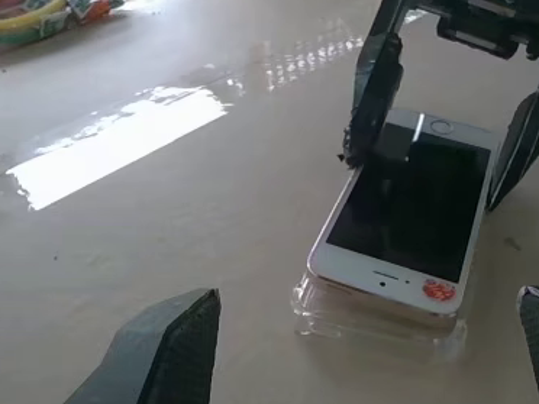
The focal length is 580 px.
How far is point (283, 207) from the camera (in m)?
0.249
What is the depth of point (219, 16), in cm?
41.8
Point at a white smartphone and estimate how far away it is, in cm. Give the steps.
Location: (396, 242)
Opposite edges: (346, 186), (478, 230)
Apparent size = √((478 − 346)² + (230 − 186)²) = 139 px
Actual size ≈ 5.7 cm
Distance from the camera = focal length × actual size ÷ apparent size = 580 × 5.7 ÷ 139 = 23.8 cm
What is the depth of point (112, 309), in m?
0.206
